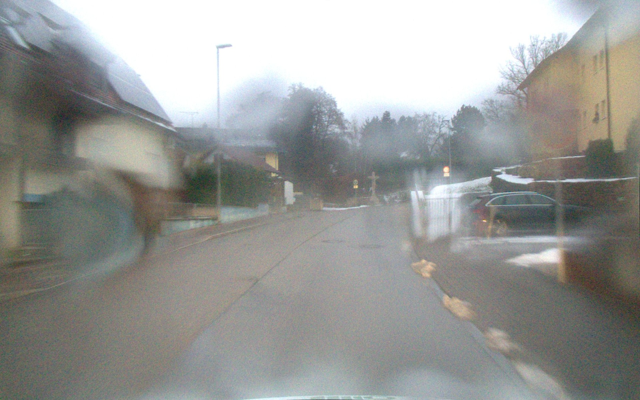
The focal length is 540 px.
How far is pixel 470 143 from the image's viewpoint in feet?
172

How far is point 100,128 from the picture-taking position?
19.5 metres

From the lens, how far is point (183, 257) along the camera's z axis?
13.4 meters

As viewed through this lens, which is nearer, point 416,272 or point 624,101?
point 624,101

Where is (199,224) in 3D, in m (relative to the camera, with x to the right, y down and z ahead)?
(-5.21, 1.10, 22.35)

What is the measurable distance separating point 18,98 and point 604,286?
43.3 feet

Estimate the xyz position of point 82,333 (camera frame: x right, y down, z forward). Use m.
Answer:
(-2.71, 1.46, 6.02)

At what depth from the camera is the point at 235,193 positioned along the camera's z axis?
27616 millimetres

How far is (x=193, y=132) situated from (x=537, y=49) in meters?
58.8

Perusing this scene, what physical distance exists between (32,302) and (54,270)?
3.08m

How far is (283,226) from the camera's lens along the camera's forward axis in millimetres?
24805

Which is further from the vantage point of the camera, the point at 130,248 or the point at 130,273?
the point at 130,248

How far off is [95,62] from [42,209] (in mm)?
7805

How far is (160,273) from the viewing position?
34.4 feet

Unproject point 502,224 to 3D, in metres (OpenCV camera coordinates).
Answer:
(6.11, 0.91, 18.49)

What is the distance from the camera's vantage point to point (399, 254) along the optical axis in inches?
545

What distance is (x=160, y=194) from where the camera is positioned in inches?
971

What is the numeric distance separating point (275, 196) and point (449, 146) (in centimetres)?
2279

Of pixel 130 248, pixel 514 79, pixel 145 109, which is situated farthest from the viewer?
pixel 145 109

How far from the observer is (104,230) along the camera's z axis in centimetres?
1460

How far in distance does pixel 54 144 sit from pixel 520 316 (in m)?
12.9

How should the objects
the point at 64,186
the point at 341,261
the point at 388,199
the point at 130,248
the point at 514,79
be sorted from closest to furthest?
the point at 514,79, the point at 341,261, the point at 64,186, the point at 130,248, the point at 388,199

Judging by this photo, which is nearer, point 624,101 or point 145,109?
point 624,101
